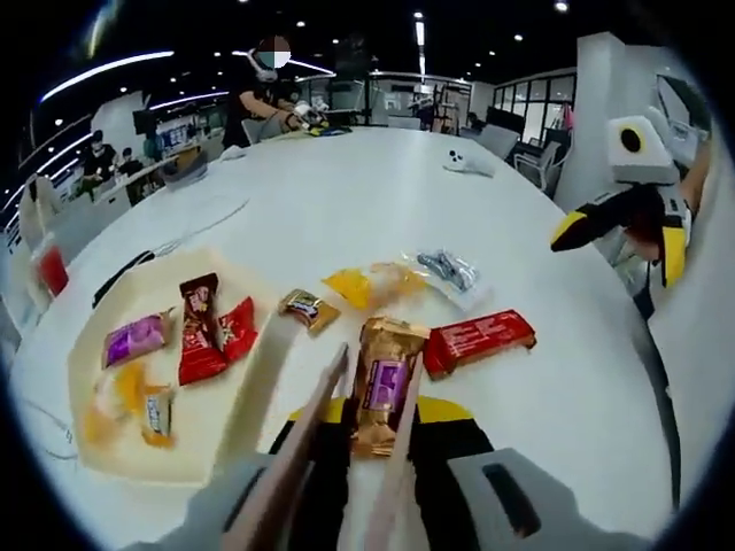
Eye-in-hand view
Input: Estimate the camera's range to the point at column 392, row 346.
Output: Maybe 11.5 centimetres.
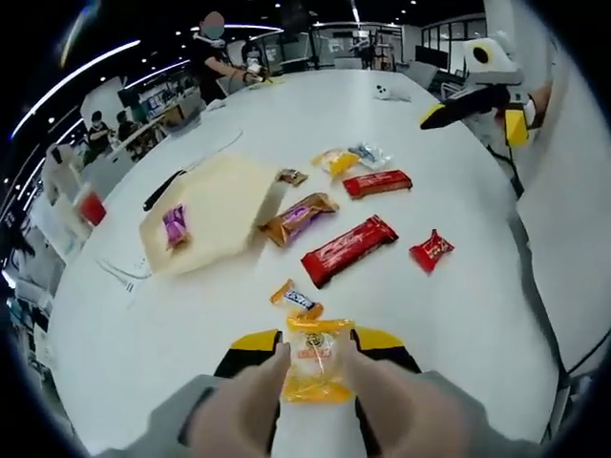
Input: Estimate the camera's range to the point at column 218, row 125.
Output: Maybe 54.9 centimetres.
